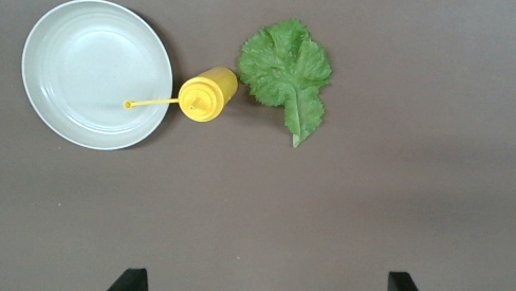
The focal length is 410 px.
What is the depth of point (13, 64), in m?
0.557
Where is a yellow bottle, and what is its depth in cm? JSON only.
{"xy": [206, 95], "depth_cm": 41.7}
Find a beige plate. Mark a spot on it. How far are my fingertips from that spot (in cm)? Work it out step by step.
Where the fingertips would meet: at (271, 281), depth: about 16.4 cm
Beige plate: at (58, 61), depth: about 54.7 cm
Ahead = object depth - fingertip depth = 54.7 - 16.4 = 38.3 cm
Right of the fingertips: about -31.3 cm
Down from the fingertips: about -15.4 cm
Distance = sqrt(ahead^2 + right^2 + down^2) = sqrt(38.3^2 + (-31.3)^2 + (-15.4)^2) = 51.8 cm
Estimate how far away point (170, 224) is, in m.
0.617
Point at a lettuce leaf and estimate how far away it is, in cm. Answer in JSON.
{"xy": [288, 75], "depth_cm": 55.2}
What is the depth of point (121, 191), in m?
0.603
